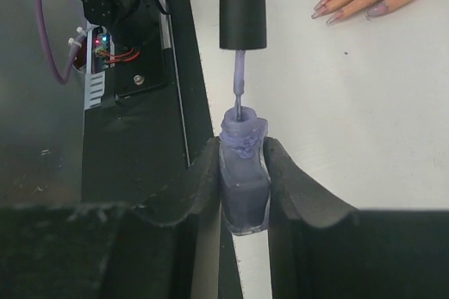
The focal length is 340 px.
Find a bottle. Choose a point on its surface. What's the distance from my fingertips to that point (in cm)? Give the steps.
Where the fingertips would meet: at (245, 147), depth ≈ 14.9 cm
Bottle: at (244, 172), depth ≈ 11.1 cm
Forward = object depth − fingertip depth = 11.1 − 14.9 = -3.8 cm
Right of the fingertips ≈ 0.0 cm
Down from the fingertips ≈ 0.4 cm
Total distance = √(forward² + right² + down²) = √((-3.8)² + 0.0² + 0.4²) = 3.8 cm
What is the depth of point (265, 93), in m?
0.424
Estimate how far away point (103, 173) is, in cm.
39.7
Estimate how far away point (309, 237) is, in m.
0.058
